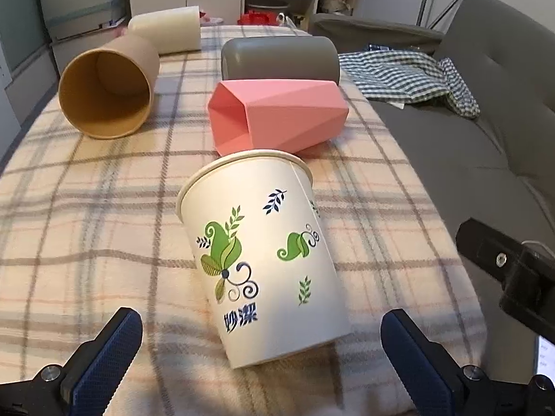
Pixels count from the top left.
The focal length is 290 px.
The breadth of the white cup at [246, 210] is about five centimetres.
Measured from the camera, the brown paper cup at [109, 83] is twenty-six centimetres away.
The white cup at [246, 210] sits eleven centimetres from the camera.
